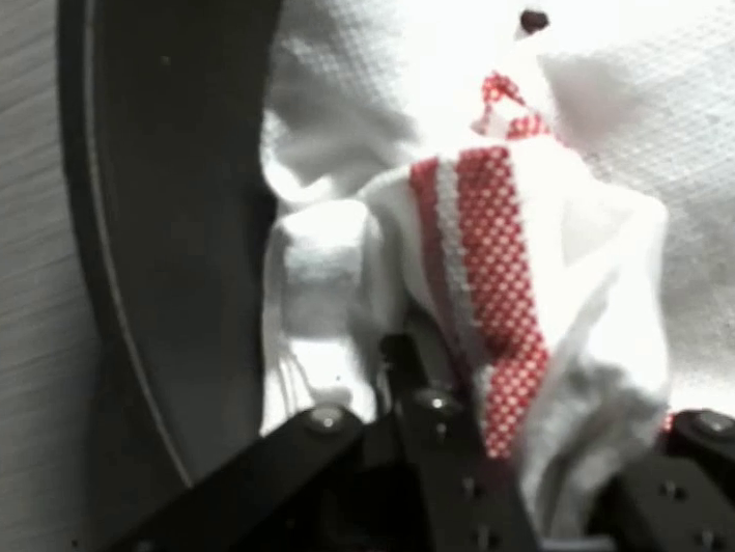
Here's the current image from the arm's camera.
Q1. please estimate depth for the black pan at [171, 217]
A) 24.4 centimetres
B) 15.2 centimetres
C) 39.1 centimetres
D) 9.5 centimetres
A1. B

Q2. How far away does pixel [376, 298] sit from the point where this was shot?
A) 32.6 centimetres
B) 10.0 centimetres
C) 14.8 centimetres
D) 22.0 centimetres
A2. C

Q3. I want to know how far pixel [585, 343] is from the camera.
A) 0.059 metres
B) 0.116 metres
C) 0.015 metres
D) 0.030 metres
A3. B

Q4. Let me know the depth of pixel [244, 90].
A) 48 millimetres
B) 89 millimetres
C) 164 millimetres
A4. C

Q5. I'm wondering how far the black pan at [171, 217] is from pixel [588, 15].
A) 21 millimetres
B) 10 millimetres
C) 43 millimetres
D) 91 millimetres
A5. D

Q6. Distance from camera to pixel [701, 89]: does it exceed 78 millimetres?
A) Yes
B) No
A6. A

